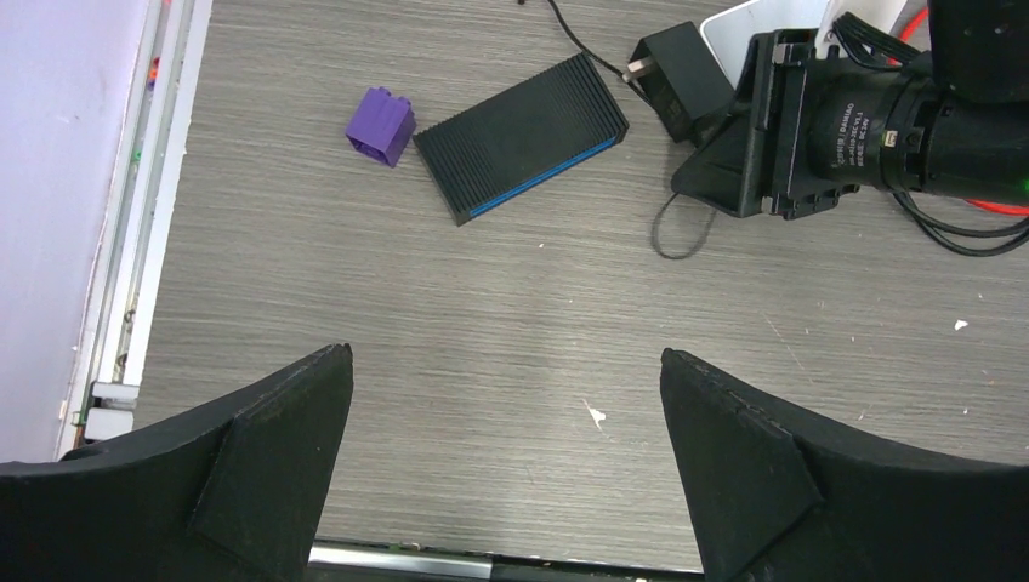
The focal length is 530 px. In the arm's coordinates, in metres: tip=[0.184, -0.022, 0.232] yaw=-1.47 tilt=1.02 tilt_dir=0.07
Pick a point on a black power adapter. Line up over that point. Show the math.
Black power adapter: at (674, 60)
Spot straight below the gripper: (498, 365)
Offset right in the picture ≈ 0.123 m
Offset up in the picture ≈ 0.211 m
Picture right, in the arm's axes = (cos(yaw), sin(yaw)) = (cos(-1.47), sin(-1.47)) = (0.101, -0.995)
Picture up, in the arm's axes = (-sin(yaw), cos(yaw)) = (0.995, 0.101)
Move = offset right * picture right + offset up * picture up = 0.123 * (0.101, -0.995) + 0.211 * (0.995, 0.101) = (0.222, -0.101) m
Target = tip + move = (0.184, -0.022) + (0.222, -0.101) = (0.406, -0.123) m
Distance to move = sqrt(0.222^2 + (-0.101)^2) = 0.244 m
Already lined up (within 0.02 m)? 0.244 >= 0.02, so no
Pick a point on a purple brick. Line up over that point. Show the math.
Purple brick: at (380, 127)
Spot straight below the gripper: (498, 365)
Offset right in the picture ≈ -0.080 m
Offset up in the picture ≈ 0.160 m
Picture right, in the arm's axes = (cos(yaw), sin(yaw)) = (cos(-1.47), sin(-1.47)) = (0.101, -0.995)
Picture up, in the arm's axes = (-sin(yaw), cos(yaw)) = (0.995, 0.101)
Move = offset right * picture right + offset up * picture up = -0.080 * (0.101, -0.995) + 0.160 * (0.995, 0.101) = (0.151, 0.096) m
Target = tip + move = (0.184, -0.022) + (0.151, 0.096) = (0.335, 0.074) m
Distance to move = sqrt(0.151^2 + 0.096^2) = 0.179 m
Already lined up (within 0.02 m)? 0.179 >= 0.02, so no
